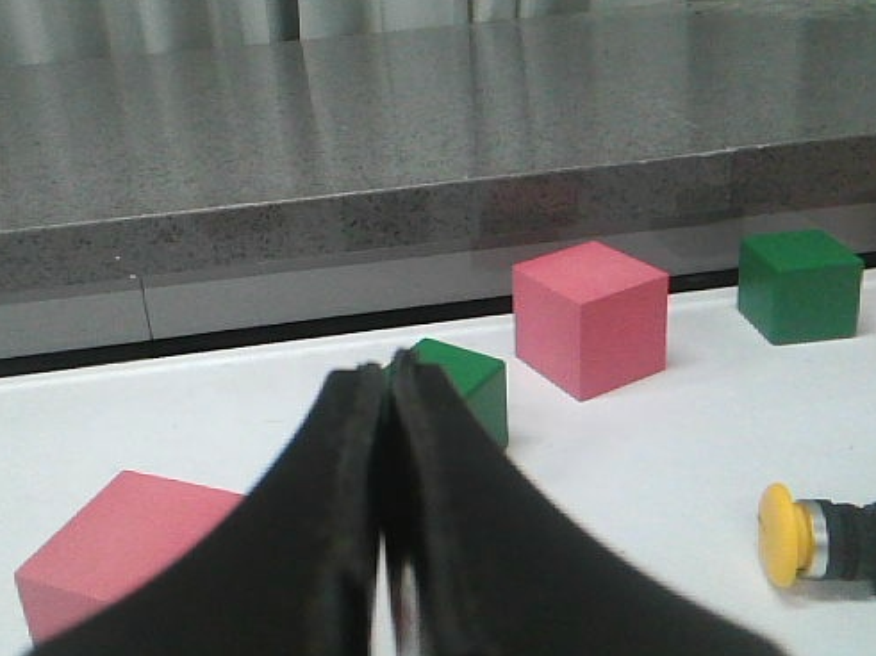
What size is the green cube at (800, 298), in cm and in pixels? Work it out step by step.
Physical span: about 6.5 cm
Endpoints: (800, 232), (800, 341)
Span in pixels = 341 - 232 = 109 px
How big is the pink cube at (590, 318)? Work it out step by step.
Physical span: about 9.1 cm
Endpoints: (590, 243), (590, 396)
Span in pixels = 396 - 243 = 153 px
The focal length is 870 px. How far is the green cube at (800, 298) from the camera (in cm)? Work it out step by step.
Depth = focal length * physical span / span in pixels = 870 * 6.5 / 109 = 51.9 cm
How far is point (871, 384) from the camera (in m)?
0.463
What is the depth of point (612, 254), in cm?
50.3
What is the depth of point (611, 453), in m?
0.431
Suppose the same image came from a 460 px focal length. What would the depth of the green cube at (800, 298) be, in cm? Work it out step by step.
Depth = focal length * physical span / span in pixels = 460 * 6.5 / 109 = 27.4 cm
